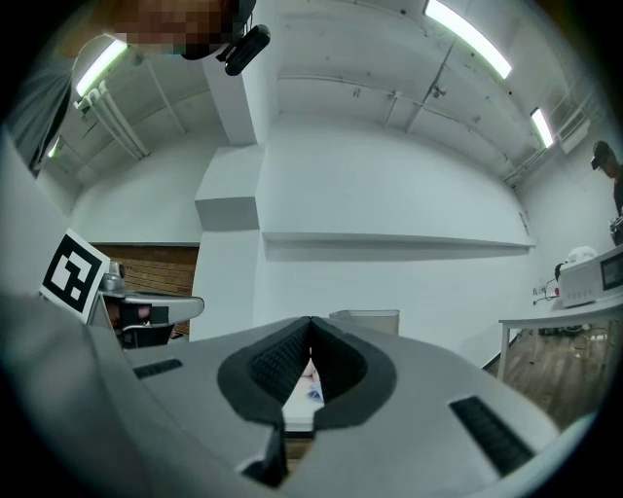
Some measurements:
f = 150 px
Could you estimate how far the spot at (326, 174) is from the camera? 106.9 centimeters
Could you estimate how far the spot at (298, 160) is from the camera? 110.7 centimeters
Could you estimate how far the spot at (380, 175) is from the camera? 111.1 centimeters
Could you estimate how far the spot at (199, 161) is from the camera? 108.0 centimeters
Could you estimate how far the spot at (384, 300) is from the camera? 93.1 centimeters
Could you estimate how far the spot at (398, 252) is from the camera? 105.7 centimeters
